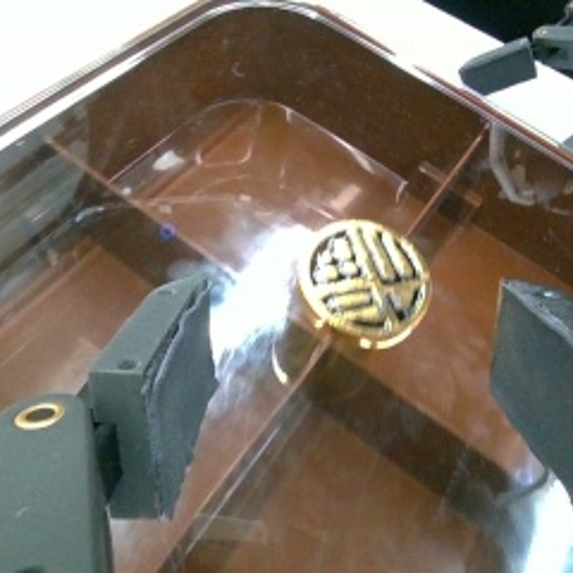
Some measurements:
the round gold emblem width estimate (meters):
0.032
